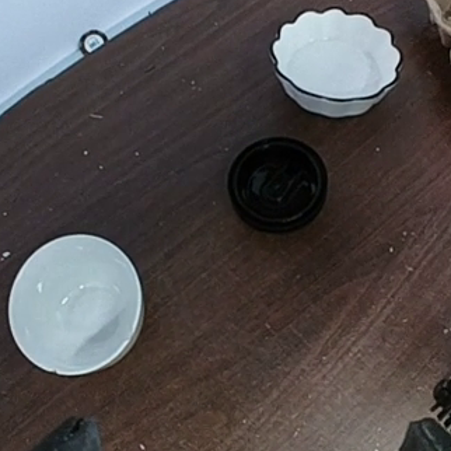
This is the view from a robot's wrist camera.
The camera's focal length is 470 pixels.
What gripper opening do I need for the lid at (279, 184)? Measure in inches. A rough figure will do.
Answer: about 4 inches
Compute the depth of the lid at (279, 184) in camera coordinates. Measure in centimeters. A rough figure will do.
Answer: about 44 centimeters
